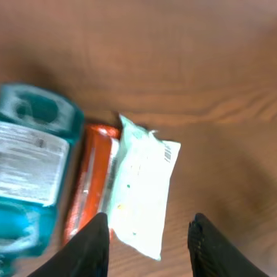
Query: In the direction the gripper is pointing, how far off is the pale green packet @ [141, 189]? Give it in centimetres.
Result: 11.6 cm
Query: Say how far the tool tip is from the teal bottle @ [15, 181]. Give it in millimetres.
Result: 124 mm
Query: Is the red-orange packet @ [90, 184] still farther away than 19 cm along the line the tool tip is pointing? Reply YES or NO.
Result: NO
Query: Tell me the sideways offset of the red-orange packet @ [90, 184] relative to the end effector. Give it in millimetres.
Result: Left by 48 mm
